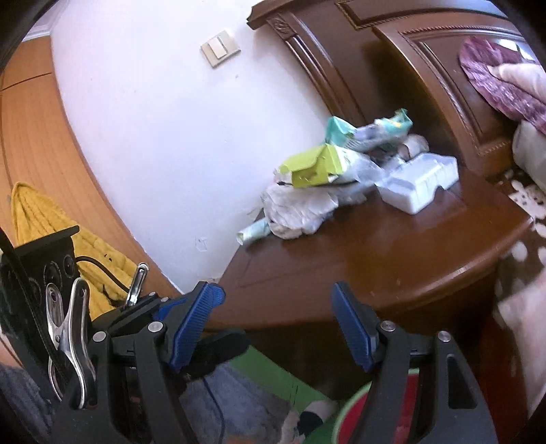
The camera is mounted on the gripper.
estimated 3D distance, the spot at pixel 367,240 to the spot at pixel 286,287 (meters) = 0.114
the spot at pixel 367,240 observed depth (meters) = 0.235
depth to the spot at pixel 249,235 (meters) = 0.402
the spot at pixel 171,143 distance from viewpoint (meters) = 0.548
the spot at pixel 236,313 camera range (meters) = 0.251
